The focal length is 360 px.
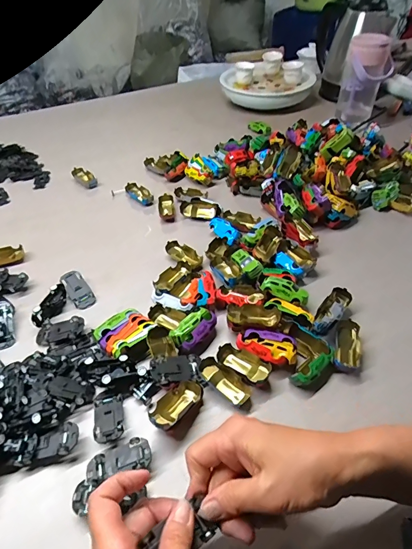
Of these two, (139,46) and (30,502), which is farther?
(139,46)

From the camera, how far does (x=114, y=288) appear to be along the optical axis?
1.764ft

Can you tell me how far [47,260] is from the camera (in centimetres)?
58.1

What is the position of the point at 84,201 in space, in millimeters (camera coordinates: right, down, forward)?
(-236, -140, 703)

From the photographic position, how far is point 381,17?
84.4cm

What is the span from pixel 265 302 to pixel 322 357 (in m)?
0.101

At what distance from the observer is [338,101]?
869 mm

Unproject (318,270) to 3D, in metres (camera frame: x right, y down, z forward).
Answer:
(0.172, -0.006, 0.554)

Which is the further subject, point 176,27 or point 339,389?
point 176,27

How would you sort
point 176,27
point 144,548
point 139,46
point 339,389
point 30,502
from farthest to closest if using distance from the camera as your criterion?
point 176,27, point 139,46, point 339,389, point 30,502, point 144,548

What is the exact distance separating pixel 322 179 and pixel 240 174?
0.147 metres

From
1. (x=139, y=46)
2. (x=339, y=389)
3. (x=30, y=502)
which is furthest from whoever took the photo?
(x=139, y=46)

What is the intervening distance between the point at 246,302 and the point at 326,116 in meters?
0.642

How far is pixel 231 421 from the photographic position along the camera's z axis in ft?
0.932

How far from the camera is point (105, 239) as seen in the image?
0.617 m

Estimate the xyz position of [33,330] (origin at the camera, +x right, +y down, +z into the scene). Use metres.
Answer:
(-0.228, 0.074, 0.483)

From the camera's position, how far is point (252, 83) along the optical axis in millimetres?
973

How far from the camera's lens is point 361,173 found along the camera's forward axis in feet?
2.155

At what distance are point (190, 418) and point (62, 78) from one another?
88.33 inches

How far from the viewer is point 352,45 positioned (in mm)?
763

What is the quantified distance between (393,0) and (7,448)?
9.007 ft

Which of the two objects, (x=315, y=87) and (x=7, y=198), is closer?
(x=7, y=198)

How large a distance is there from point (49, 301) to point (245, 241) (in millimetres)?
295
